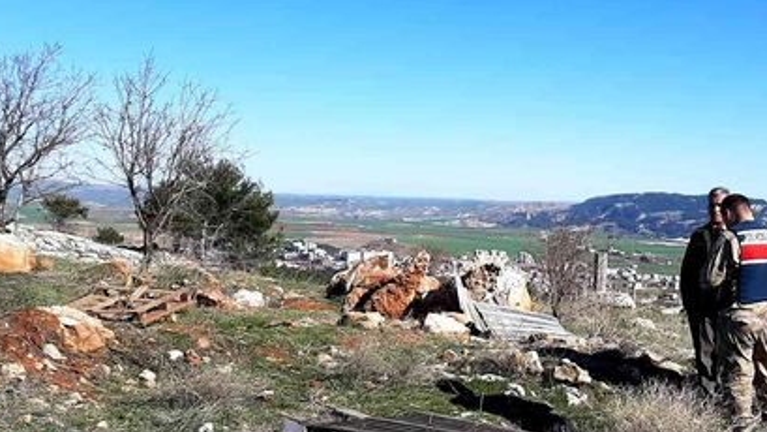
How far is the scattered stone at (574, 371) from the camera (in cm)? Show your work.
Edges: (551, 369), (592, 380)
Actual span ≈ 40.8 cm
Span in pixels = √((592 - 551)² + (380 - 369)²) = 42 px
Focal length ≈ 940 px
Distance from the camera = focal length × actual span / span in pixels = 940 × 40.8 / 42 = 913.1 cm
